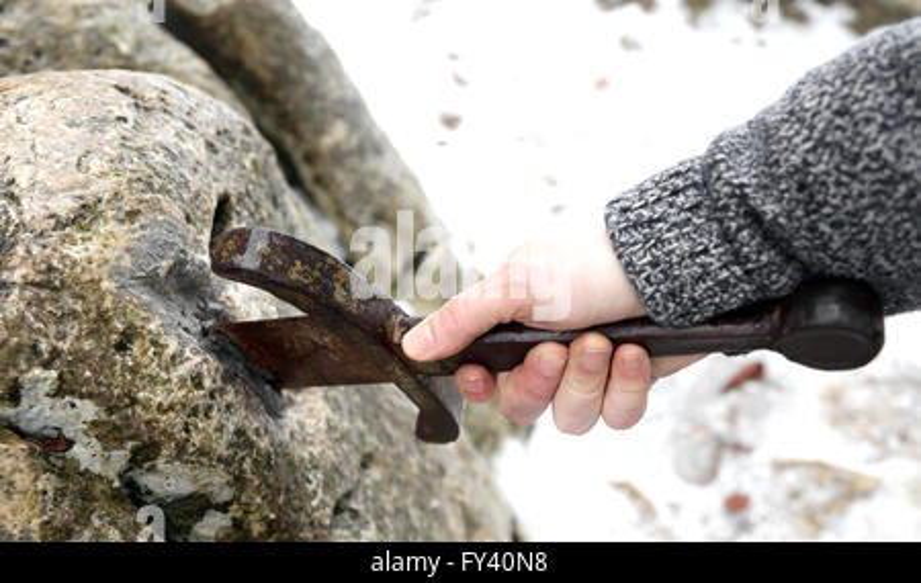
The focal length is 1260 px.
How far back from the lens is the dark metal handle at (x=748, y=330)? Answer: approximately 26 in
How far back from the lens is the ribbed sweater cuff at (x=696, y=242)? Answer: approximately 27 in
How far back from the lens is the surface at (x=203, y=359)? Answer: approximately 30 in
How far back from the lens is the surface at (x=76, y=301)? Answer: approximately 28 in
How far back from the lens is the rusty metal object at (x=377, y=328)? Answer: approximately 29 in
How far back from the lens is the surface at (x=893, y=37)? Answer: approximately 25 in
